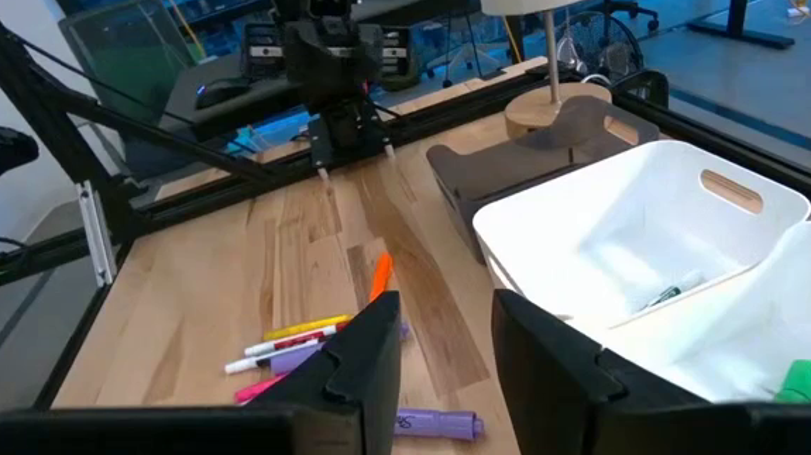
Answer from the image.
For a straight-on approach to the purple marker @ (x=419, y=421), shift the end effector 0.3cm left and 17.8cm down.
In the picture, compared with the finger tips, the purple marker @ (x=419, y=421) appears lower.
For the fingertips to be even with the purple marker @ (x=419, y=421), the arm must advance 15.2cm.
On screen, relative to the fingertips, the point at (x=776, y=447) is lower.
